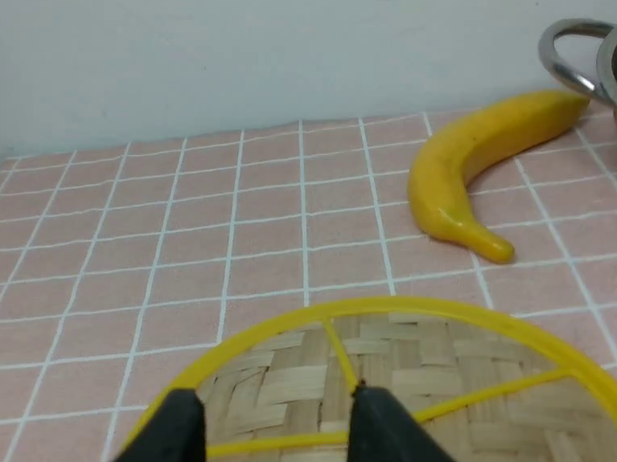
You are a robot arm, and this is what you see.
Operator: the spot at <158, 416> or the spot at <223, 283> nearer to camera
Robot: the spot at <158, 416>
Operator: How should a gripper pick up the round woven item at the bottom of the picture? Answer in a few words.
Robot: Grip it gently by the rim.
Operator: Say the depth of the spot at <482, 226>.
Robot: 404 mm
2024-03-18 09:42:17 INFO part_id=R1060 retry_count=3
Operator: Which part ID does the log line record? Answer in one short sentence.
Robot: The part ID is R1060.
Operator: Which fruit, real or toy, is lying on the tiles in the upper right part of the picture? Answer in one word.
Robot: Banana
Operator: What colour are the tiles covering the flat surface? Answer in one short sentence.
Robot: The tiles are a pinkish brown.
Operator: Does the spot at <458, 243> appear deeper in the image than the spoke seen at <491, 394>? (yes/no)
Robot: yes
